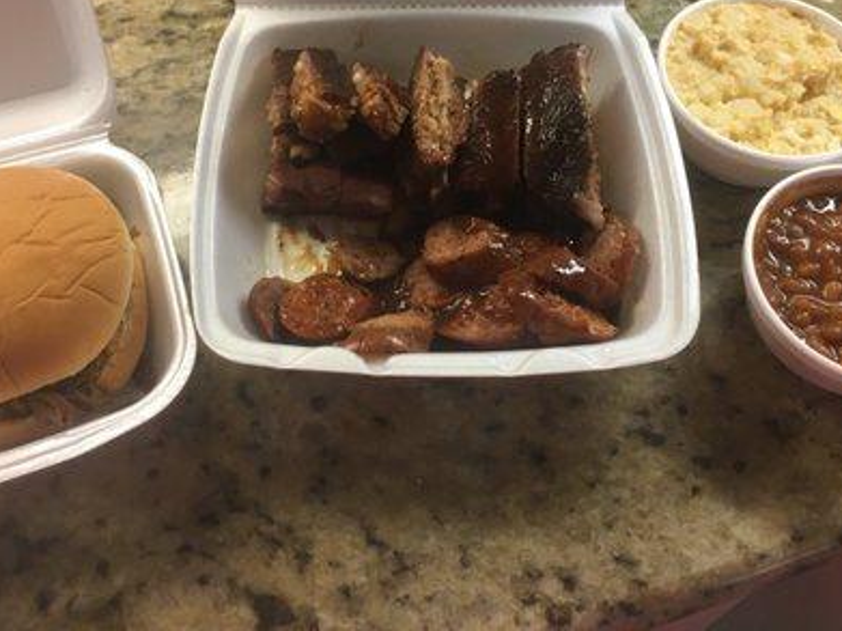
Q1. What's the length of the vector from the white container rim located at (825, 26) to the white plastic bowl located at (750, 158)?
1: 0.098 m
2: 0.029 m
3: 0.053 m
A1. 1

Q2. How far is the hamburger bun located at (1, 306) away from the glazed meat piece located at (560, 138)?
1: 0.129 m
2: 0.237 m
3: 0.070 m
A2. 2

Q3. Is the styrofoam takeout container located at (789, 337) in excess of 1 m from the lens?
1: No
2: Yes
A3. 1

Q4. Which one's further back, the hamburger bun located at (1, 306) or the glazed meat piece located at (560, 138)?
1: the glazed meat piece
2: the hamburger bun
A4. 1

